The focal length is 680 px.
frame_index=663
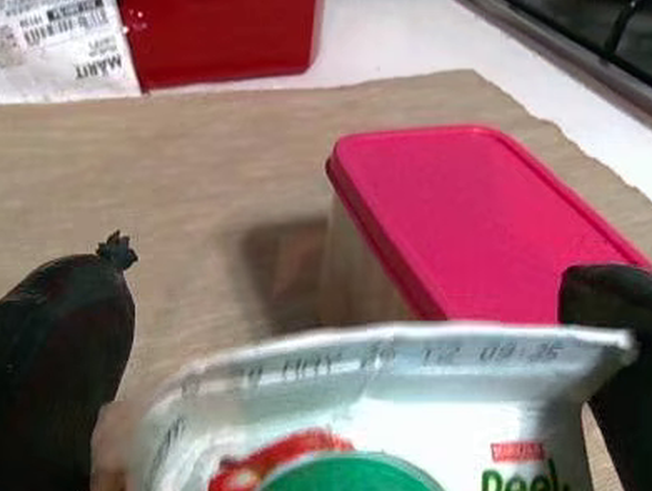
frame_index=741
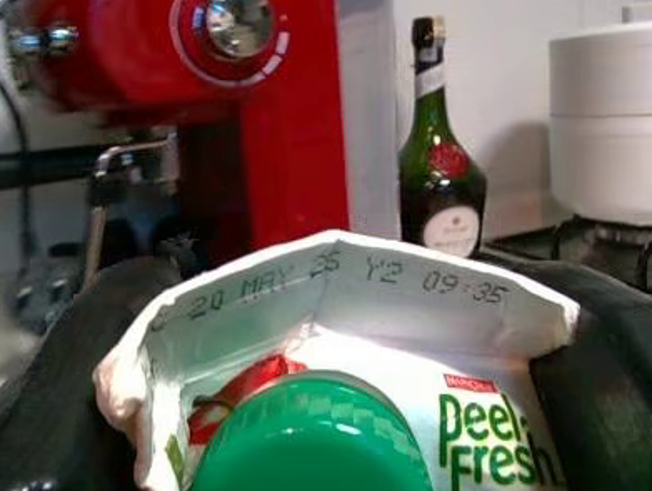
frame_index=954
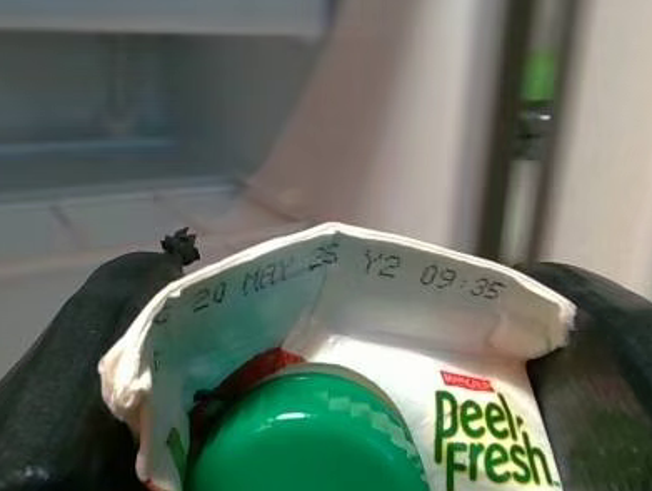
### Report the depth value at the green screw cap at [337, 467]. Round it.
3 in

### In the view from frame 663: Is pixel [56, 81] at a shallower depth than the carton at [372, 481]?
no

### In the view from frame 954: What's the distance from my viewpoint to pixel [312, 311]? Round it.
3 in

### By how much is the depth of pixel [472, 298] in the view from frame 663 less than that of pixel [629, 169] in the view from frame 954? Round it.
3 in

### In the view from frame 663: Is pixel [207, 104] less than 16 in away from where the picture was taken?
yes

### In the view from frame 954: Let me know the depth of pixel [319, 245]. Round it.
3 in

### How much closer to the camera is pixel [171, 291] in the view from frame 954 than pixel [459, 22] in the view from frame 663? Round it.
16 in

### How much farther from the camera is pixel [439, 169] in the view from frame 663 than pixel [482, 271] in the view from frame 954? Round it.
4 in

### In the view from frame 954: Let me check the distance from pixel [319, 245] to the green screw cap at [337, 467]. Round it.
1 in

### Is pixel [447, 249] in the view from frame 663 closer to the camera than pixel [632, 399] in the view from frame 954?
no

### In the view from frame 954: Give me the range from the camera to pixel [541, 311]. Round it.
3 in

